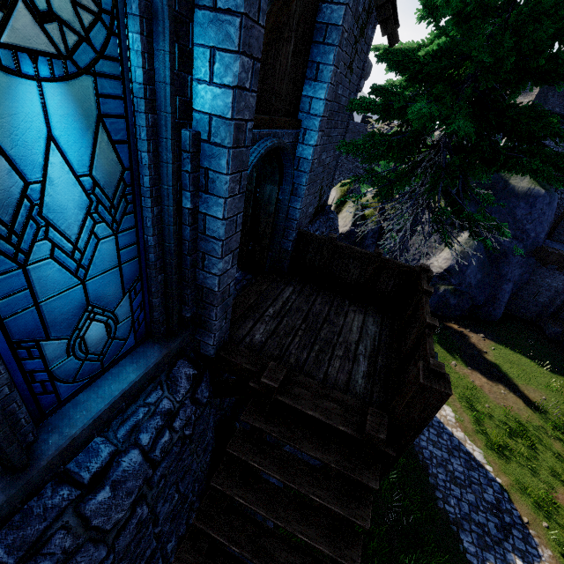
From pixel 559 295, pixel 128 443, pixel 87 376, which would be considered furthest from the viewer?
pixel 559 295

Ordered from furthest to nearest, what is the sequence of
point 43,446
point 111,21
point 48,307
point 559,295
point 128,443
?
point 559,295 → point 128,443 → point 43,446 → point 48,307 → point 111,21

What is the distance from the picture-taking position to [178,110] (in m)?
2.50

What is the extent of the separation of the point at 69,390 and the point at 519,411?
20.2m

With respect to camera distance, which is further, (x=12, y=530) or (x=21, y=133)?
(x=12, y=530)

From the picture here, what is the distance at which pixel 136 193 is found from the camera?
8.15 feet

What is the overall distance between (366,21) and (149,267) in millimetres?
8240

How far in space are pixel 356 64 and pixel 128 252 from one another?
26.9ft

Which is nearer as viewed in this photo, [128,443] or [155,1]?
[155,1]

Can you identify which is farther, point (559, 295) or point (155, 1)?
point (559, 295)

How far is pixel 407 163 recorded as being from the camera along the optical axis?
301 inches

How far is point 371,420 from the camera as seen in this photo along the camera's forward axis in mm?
3502

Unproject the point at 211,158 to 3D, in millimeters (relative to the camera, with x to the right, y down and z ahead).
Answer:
(-696, -1230, 2801)

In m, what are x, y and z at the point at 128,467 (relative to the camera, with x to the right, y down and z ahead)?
(-1.64, 1.98, 3.01)

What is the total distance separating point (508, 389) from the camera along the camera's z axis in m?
16.3

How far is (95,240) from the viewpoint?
2.28m

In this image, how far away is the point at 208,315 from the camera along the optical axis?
3848mm

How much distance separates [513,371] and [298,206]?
19580mm

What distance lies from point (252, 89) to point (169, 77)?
0.82 metres

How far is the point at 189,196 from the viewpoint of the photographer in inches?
115

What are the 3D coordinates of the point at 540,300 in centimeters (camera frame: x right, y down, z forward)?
(2052, 143, 2238)

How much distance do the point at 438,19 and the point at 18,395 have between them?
13.9 meters

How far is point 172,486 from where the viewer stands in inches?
156
